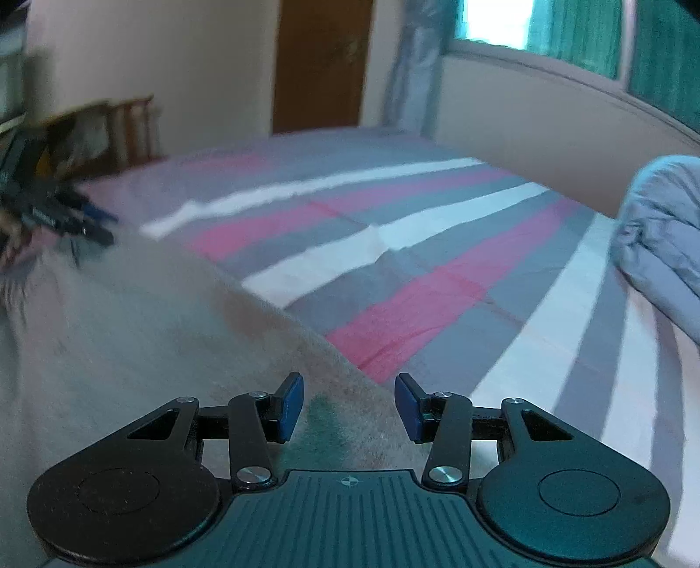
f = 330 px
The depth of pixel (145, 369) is 170 mm.
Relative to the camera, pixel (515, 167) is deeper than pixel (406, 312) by 860 mm.
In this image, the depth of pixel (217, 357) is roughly 187 mm.
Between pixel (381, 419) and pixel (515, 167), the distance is 1277 mm.
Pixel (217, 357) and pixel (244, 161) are 450 mm apart.
